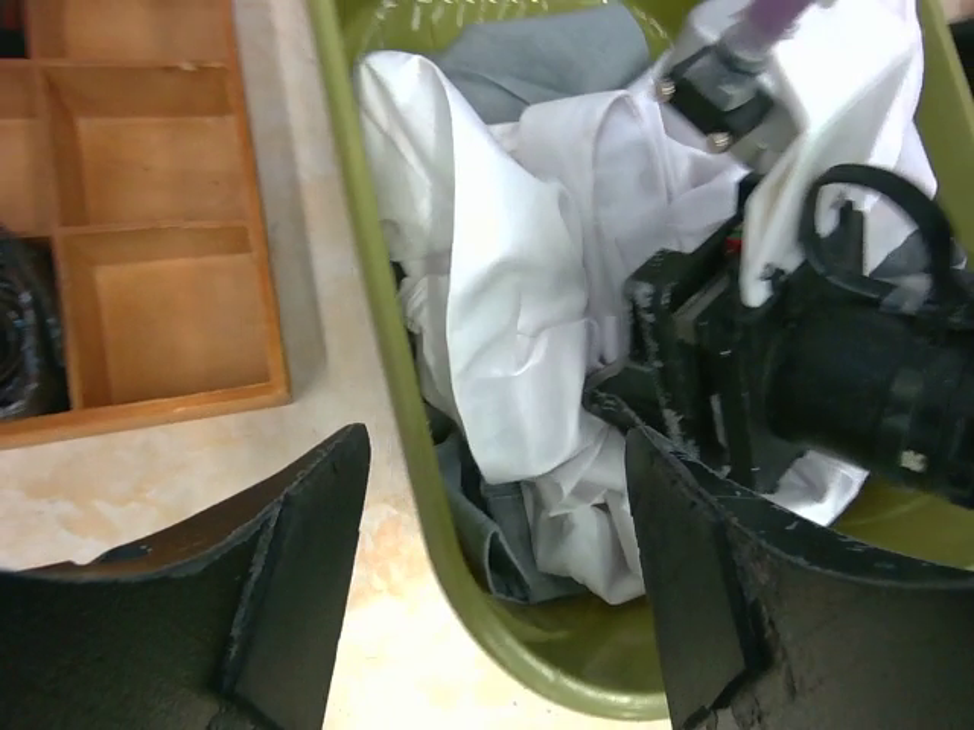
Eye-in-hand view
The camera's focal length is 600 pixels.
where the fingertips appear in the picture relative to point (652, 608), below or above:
above
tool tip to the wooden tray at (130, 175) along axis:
0.202 metres
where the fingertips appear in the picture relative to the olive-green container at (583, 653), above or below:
above
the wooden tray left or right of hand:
left
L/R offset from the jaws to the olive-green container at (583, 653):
right: 0.030 metres
